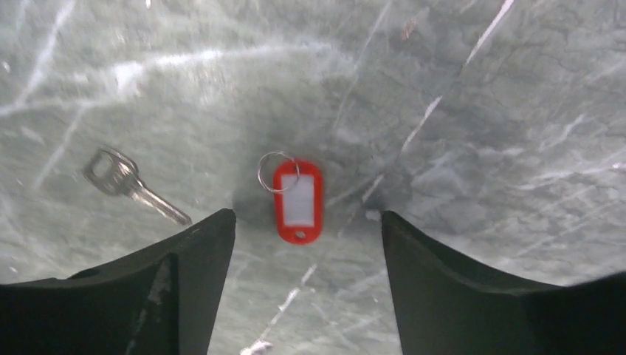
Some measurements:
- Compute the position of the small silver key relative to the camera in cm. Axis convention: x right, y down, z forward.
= -9.5, 0.3, 15.1
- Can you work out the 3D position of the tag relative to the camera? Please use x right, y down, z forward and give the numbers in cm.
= -1.0, 1.3, 15.2
